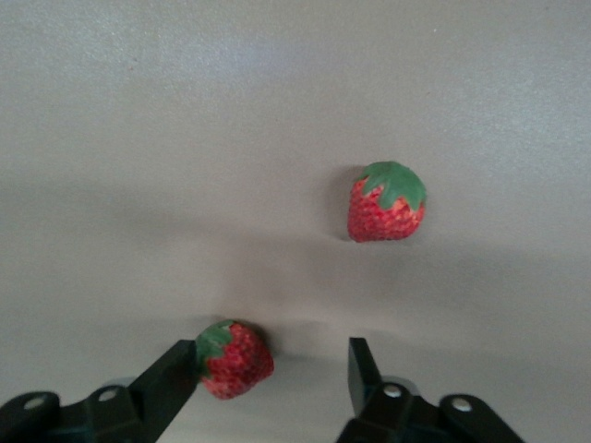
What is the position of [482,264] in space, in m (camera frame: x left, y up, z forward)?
(-0.087, -0.020, 0.167)

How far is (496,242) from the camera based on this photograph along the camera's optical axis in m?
0.17

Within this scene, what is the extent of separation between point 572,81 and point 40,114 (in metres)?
0.23

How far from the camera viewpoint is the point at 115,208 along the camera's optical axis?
16.0cm

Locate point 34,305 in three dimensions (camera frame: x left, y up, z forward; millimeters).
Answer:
(125, -39, 168)

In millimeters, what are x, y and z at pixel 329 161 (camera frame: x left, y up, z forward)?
(-14, 27, 157)

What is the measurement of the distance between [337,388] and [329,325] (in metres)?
0.03

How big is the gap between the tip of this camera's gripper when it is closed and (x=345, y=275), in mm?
48

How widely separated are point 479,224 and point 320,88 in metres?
0.10

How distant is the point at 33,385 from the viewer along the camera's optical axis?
0.577 ft

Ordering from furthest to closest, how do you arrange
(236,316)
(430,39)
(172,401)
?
(236,316) > (430,39) > (172,401)

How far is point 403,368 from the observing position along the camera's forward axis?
0.579 ft

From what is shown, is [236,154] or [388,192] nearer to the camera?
[388,192]

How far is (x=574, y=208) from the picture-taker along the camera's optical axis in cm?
16.2

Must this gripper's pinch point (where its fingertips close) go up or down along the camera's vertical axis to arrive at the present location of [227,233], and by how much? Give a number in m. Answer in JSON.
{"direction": "up", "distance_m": 0.055}

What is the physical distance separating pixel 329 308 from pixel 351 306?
11mm

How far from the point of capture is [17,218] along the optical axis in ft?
0.53

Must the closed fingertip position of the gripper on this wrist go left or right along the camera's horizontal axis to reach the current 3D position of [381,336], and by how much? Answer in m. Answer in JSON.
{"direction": "right", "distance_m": 0.052}

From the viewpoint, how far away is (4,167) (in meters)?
0.16

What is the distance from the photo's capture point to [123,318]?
17.0cm

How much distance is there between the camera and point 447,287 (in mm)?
169

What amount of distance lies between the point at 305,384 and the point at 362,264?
0.07m

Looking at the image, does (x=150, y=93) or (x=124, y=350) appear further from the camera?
(x=124, y=350)

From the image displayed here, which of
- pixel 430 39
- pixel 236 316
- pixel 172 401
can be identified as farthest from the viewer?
pixel 236 316

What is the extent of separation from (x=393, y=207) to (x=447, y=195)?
44 millimetres

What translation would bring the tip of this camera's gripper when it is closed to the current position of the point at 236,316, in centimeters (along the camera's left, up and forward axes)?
(1.8, 1.5, 0.6)
